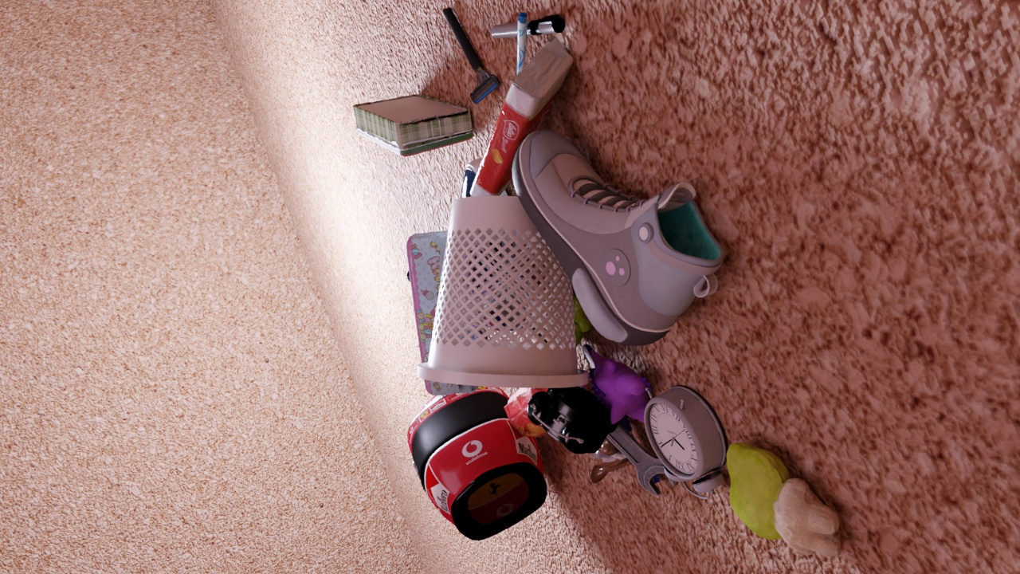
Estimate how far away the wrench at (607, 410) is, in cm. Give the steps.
Edges: (531, 397), (659, 493)
Physical span across the line of sight ≈ 19.6 cm
Span in the image = √((659 - 531)² + (493 - 397)²) = 160 px
Focal length ≈ 730 px
Depth = focal length · physical span / span in the image = 730 · 19.6 / 160 = 89.4 cm
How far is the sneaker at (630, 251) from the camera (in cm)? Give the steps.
Edges: (537, 130), (658, 340)
Physical span across the line of sight ≈ 22.9 cm
Span in the image = √((658 - 537)² + (340 - 130)²) = 242 px
Depth = focal length · physical span / span in the image = 730 · 22.9 / 242 = 69.1 cm
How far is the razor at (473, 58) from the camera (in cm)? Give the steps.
Edges: (448, 7), (479, 102)
Physical span across the line of sight ≈ 12.6 cm
Span in the image = √((479 - 448)² + (102 - 7)²) = 100 px
Depth = focal length · physical span / span in the image = 730 · 12.6 / 100 = 92.0 cm
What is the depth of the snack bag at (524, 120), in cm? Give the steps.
Edges: (559, 40), (476, 195)
Physical span across the line of sight ≈ 19.7 cm
Span in the image = √((559 - 476)² + (195 - 40)²) = 176 px
Depth = focal length · physical span / span in the image = 730 · 19.7 / 176 = 81.7 cm
